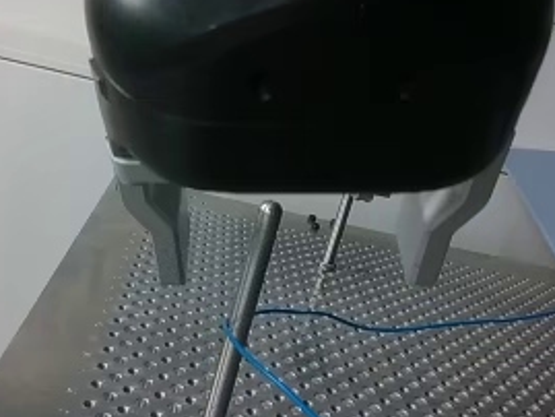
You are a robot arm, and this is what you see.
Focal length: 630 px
1. What distance is the upright post at (238, 323) from the camera at? Answer in metres. Digits only.
0.313
2. the spot at pixel (277, 358) further than 0.7m from cam
No.
3. Tell me how far it is between the spot at pixel (277, 358) and the upright post at (238, 323). Answer in metres. Digits only.
0.165
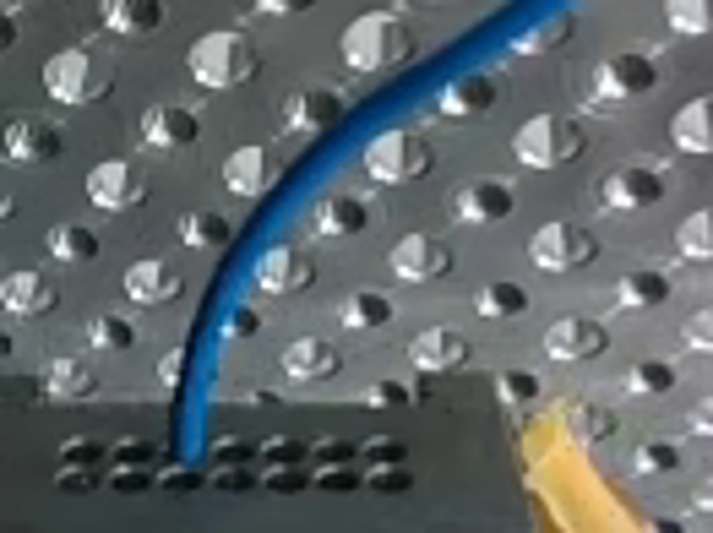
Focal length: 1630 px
4. What distance is the spot at pixel (329, 307) from the camera at? Answer in metres. Digits only.
0.244
5. the spot at pixel (628, 73) further than 0.11m from cam
Yes.
6. Tell me how far it is between the spot at pixel (329, 307) and the spot at pixel (579, 361). Answer in metres. Digits only.
0.039
